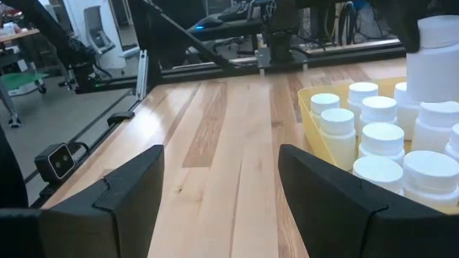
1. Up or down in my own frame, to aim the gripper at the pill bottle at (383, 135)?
down
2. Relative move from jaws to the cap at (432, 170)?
0.175 m right; 0.066 m down; 0.087 m forward
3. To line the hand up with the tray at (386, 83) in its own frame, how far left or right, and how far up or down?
0.258 m right; 0.048 m down
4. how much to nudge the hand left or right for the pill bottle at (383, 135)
0.172 m right
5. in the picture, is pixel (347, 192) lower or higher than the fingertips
lower
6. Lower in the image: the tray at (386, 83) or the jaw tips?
the jaw tips
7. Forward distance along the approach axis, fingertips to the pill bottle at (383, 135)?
approx. 0.144 m
